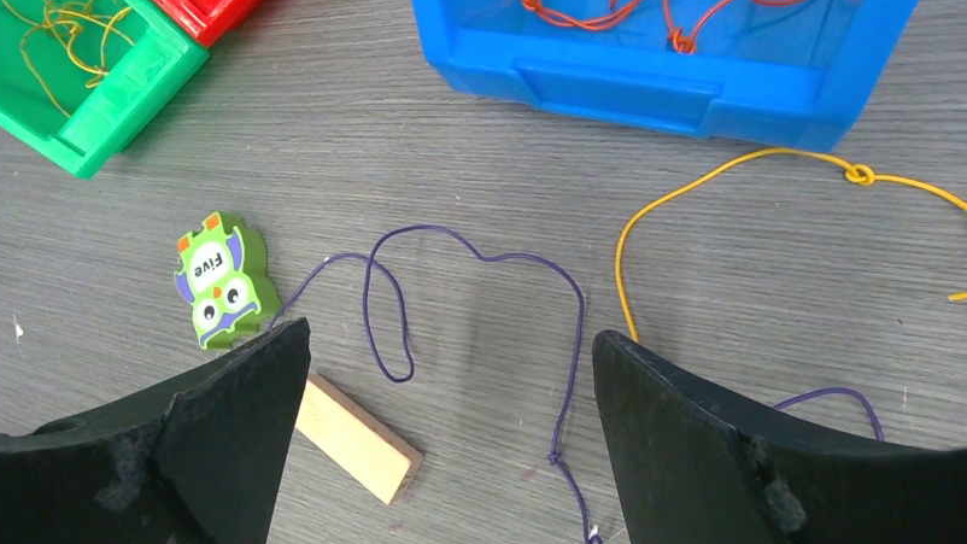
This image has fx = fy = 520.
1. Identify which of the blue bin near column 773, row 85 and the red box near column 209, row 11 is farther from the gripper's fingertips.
The red box
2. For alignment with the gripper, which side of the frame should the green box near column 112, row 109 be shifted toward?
Right
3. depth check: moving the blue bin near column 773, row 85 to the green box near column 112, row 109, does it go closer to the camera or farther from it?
Farther
